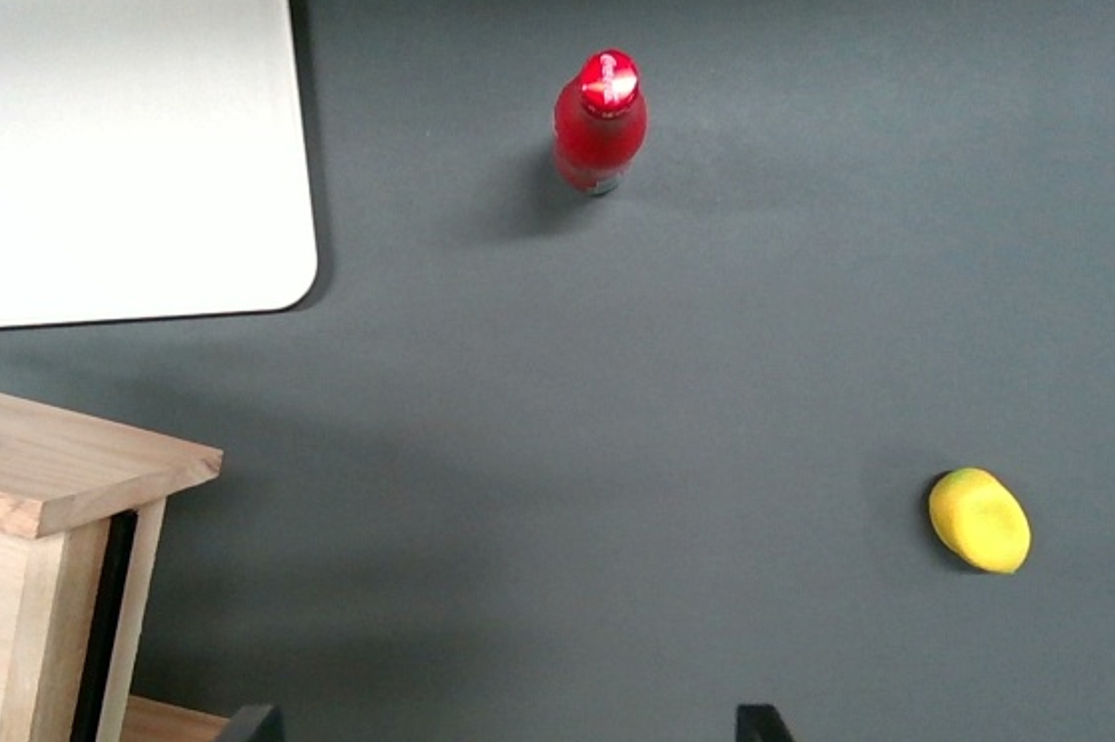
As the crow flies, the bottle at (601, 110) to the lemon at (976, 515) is 39.2 cm.
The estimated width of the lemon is 5.5 cm.
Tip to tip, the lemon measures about 8.2 cm.
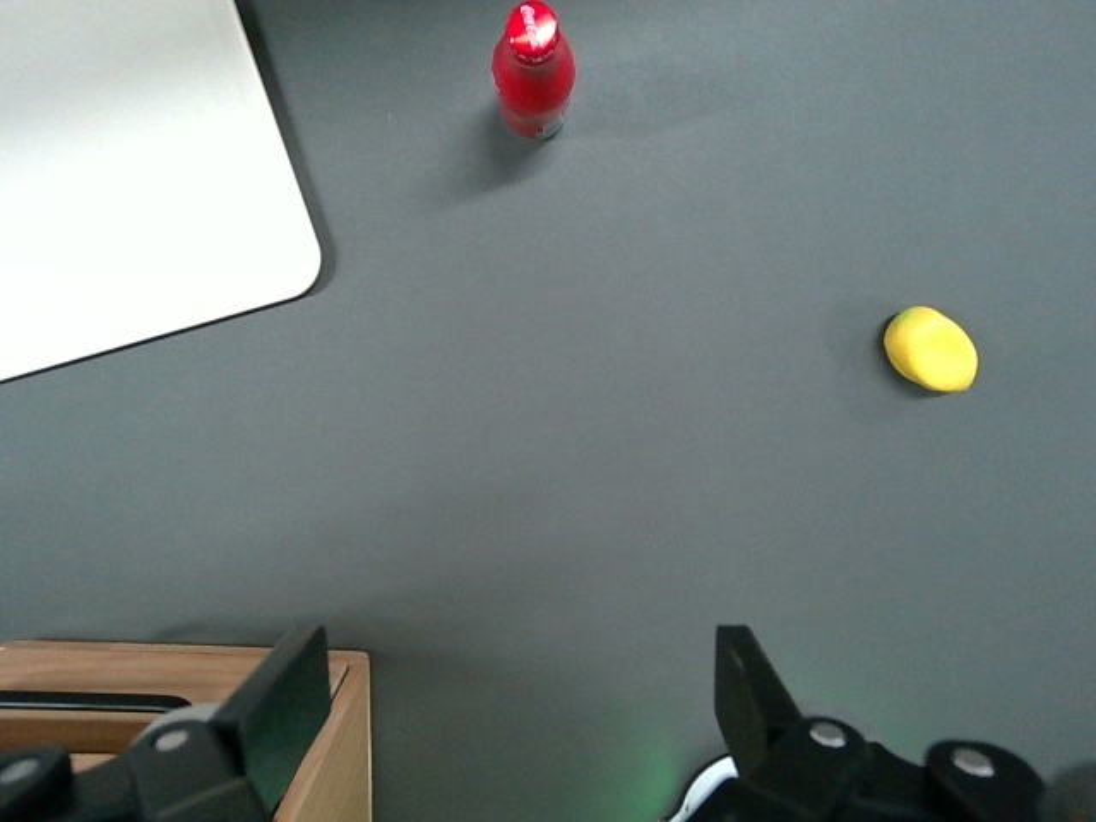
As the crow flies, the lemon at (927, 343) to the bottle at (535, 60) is 38.8 cm.
